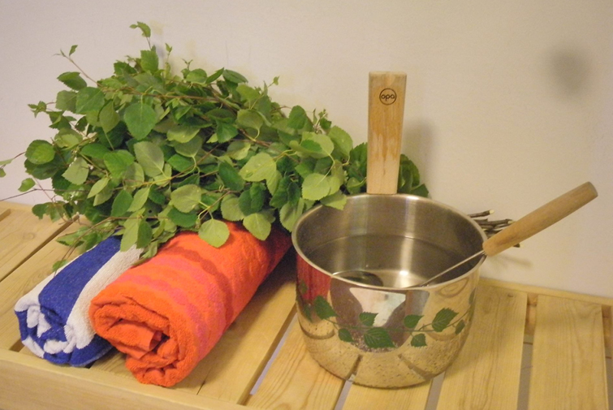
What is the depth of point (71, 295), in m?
0.555
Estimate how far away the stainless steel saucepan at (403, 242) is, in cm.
56.8
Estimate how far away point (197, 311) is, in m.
0.531
